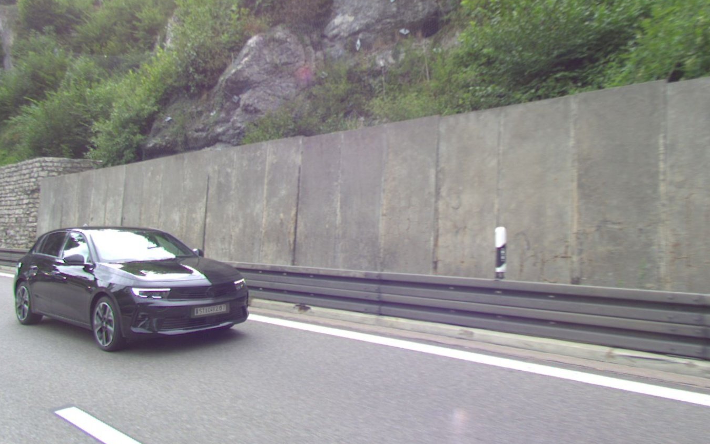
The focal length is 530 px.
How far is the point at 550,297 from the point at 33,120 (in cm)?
3743

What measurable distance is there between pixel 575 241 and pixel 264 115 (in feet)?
36.2

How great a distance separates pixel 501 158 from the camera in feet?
24.1

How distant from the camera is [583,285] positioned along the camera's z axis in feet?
21.0

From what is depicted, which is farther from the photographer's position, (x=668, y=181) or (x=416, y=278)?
(x=416, y=278)

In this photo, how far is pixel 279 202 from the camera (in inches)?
403

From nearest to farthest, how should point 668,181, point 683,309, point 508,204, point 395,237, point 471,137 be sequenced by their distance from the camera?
point 683,309 → point 668,181 → point 508,204 → point 471,137 → point 395,237

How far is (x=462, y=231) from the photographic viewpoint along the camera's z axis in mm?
7568

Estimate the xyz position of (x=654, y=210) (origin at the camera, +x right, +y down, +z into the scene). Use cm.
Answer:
(341, -12, 607)

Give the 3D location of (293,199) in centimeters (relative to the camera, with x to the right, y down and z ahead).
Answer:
(-117, -42, 995)

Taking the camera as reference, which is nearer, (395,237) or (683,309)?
(683,309)

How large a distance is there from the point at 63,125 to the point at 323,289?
3066 cm

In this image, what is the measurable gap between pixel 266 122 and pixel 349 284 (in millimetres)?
6624

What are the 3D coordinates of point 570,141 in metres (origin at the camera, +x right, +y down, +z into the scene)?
(2.73, -0.99, 6.73)

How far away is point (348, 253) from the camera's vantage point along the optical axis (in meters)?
8.93

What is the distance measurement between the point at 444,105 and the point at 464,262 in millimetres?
6387

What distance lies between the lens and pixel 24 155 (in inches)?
1298

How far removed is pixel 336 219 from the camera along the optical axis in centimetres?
916

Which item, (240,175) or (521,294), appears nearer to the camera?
(521,294)

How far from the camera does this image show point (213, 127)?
1639cm

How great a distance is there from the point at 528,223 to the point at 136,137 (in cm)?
1394

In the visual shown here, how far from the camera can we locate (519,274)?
6916 mm

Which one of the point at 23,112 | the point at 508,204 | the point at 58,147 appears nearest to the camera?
the point at 508,204
